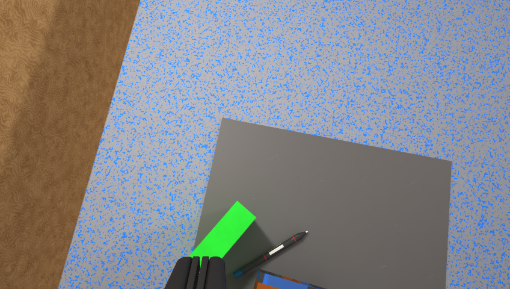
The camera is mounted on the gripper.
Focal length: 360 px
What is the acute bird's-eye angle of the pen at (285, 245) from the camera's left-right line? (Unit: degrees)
30

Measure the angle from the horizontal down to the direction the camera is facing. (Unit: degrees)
76

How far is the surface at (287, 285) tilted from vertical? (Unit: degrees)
90

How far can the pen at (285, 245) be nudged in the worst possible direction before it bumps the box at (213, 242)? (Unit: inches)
1

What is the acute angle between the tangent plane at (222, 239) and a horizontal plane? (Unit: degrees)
0

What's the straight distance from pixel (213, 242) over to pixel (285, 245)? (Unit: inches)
5

